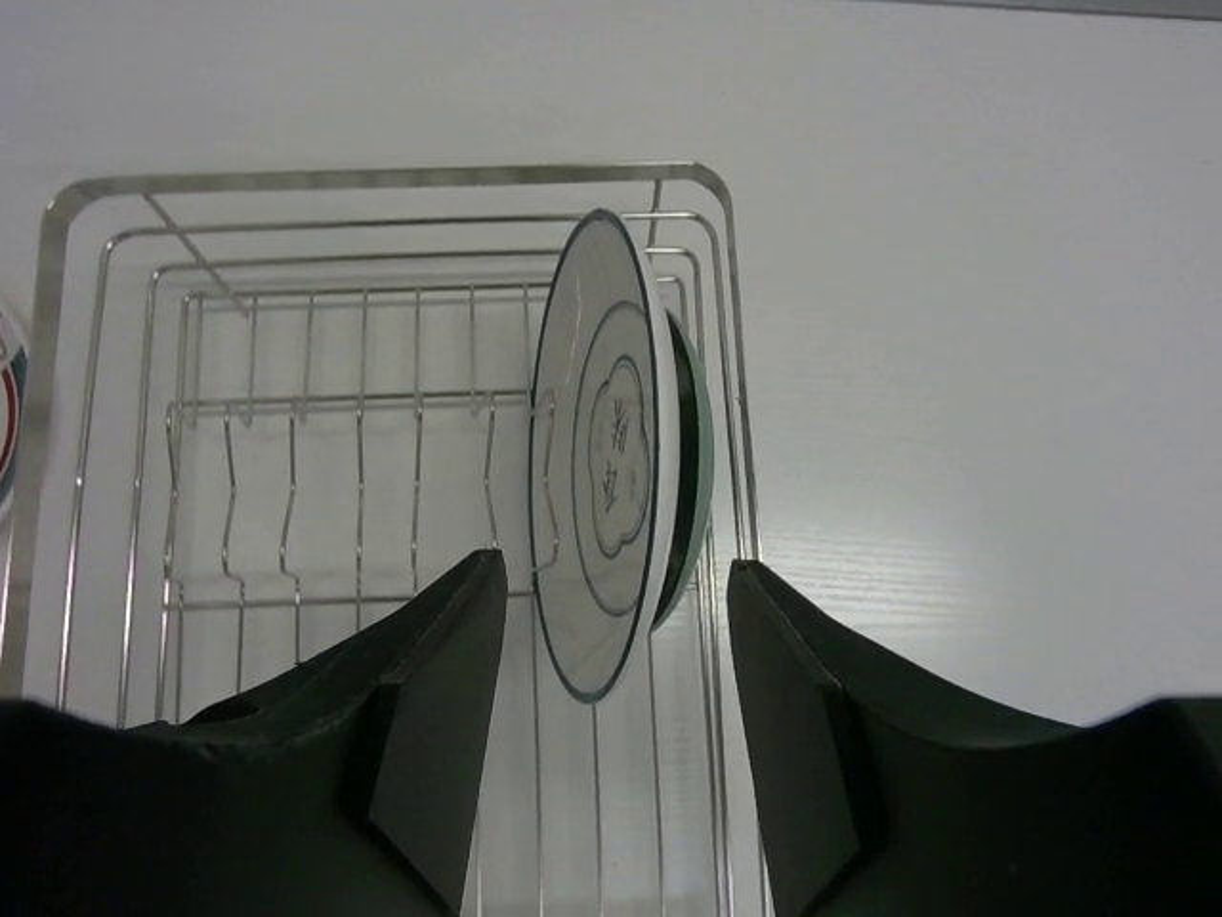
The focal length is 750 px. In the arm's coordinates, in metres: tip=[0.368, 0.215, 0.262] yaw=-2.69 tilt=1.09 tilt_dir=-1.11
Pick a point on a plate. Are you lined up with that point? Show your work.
Plate: pixel (604, 392)
Spot straight below the gripper: (618, 608)
Gap right in the image: about -0.006 m
Gap up in the image: about 0.094 m
Image right, in the arm's axes = (cos(yaw), sin(yaw)) = (cos(-2.69), sin(-2.69)) = (-0.900, -0.436)
Image up, in the arm's axes = (-sin(yaw), cos(yaw)) = (0.436, -0.900)
Move = gap right * image right + gap up * image up = -0.006 * (-0.900, -0.436) + 0.094 * (0.436, -0.900) = (0.046, -0.082) m
Target = tip + move = (0.368, 0.215) + (0.046, -0.082) = (0.414, 0.133) m
Length of the move = sqrt(0.046^2 + (-0.082)^2) = 0.094 m
Lined up (within 0.02 m)? 0.094 >= 0.02, so no
